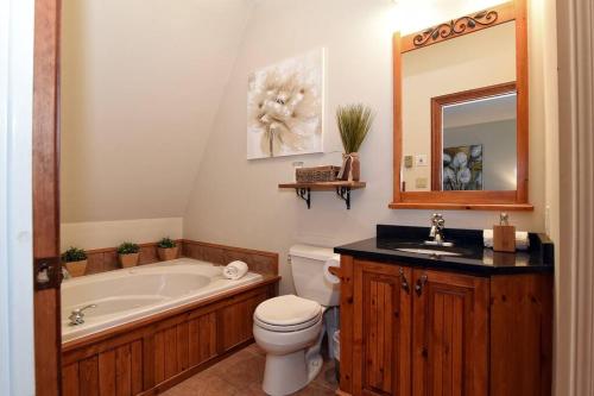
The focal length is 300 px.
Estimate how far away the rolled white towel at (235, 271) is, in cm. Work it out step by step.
Edge pixels: (222, 270), (248, 270)
Actual span ≈ 21.6 cm
Span in pixels = 248 − 222 = 26 px
Distance from the camera = focal length × actual span ÷ span in pixels = 300 × 21.6 ÷ 26 = 249.2 cm
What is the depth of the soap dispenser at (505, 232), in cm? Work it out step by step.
Edge pixels: (504, 212), (504, 252)
Actual span ≈ 19.0 cm
Span in pixels = 252 − 212 = 40 px
Distance from the camera = focal length × actual span ÷ span in pixels = 300 × 19.0 ÷ 40 = 142.5 cm
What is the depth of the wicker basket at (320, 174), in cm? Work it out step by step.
Edge pixels: (295, 175), (338, 173)
Actual span ≈ 30.2 cm
Span in pixels = √((338 − 295)² + (175 − 173)²) = 43 px
Distance from the camera = focal length × actual span ÷ span in pixels = 300 × 30.2 ÷ 43 = 210.7 cm
